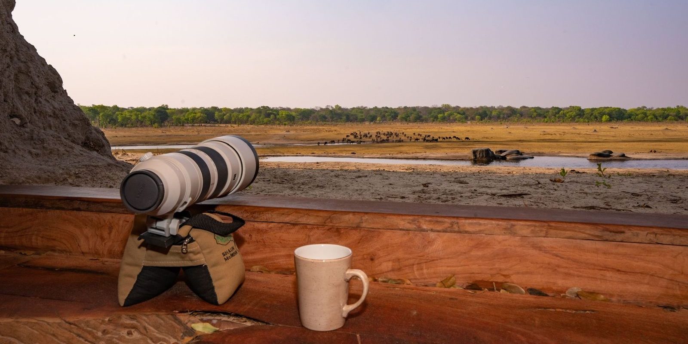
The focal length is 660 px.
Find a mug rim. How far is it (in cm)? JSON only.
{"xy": [323, 246], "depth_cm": 96.0}
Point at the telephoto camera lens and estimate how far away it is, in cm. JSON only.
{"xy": [190, 176], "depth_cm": 98.6}
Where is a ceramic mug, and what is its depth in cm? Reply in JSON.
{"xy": [325, 285], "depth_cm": 89.7}
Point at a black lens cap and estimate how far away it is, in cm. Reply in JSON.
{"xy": [142, 191], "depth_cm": 92.7}
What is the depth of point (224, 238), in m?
1.07
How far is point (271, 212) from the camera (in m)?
1.22
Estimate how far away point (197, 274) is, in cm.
103.4
